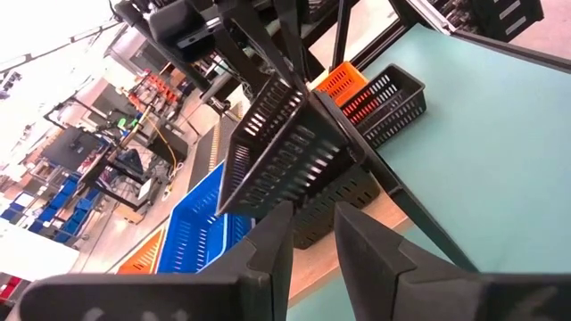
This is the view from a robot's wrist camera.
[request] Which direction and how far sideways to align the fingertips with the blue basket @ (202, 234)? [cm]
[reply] left 12.4 cm
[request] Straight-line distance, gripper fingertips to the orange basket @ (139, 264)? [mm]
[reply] ~401 mm
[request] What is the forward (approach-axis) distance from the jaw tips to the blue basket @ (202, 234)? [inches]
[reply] ~9.1 in
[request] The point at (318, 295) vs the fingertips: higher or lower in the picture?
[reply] lower
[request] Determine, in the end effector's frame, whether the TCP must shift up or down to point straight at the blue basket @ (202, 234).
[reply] down
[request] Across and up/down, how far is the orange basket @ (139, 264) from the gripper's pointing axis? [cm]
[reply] left 22.6 cm / down 22.5 cm
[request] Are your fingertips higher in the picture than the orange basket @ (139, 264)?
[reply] yes
